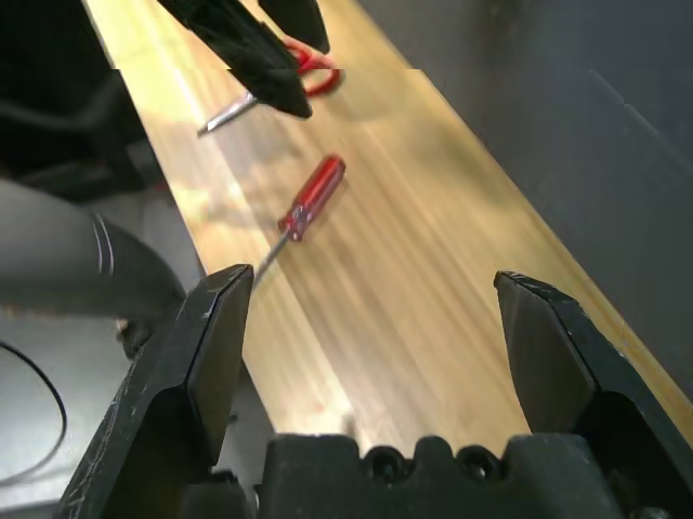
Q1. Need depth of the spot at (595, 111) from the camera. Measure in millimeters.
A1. I'd estimate 309 millimeters.

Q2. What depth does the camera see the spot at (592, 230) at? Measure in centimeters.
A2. I'd say 35.2 centimeters.

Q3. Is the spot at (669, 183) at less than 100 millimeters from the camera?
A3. nope

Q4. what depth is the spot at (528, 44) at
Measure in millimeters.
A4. Maybe 336 millimeters.

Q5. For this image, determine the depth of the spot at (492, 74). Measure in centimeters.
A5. Around 38.0 centimeters.

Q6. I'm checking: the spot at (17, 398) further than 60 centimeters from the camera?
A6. yep

